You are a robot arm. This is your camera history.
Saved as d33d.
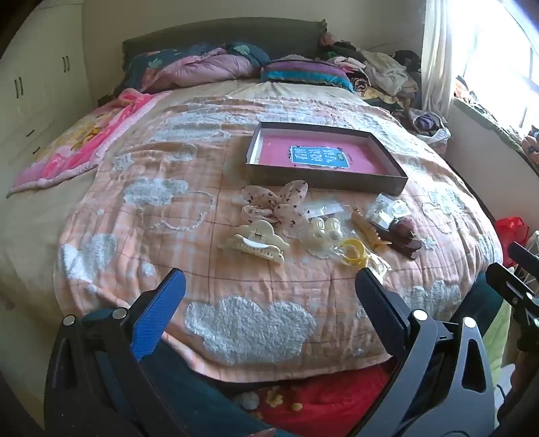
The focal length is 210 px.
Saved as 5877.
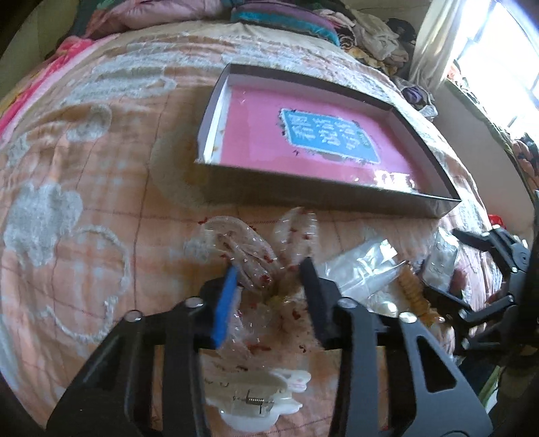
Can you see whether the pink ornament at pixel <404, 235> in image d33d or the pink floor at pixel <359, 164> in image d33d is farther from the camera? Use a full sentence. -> Looking at the pink ornament at pixel <404, 235> in image d33d and the pink floor at pixel <359, 164> in image d33d, the one further back is the pink floor.
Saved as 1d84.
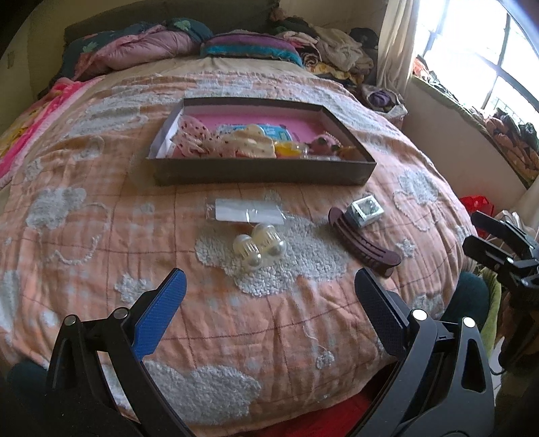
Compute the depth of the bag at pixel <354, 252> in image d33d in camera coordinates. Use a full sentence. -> The bag at pixel <354, 252> in image d33d lies at roughly 266 mm from the camera.
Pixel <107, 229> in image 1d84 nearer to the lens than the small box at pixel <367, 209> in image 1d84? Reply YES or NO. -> YES
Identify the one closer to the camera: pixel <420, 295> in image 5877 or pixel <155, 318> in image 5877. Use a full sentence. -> Of pixel <420, 295> in image 5877 and pixel <155, 318> in image 5877, the shallower in depth is pixel <155, 318> in image 5877.
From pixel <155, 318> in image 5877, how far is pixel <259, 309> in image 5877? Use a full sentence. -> As the crow flies, pixel <155, 318> in image 5877 to pixel <259, 309> in image 5877 is 60 mm.
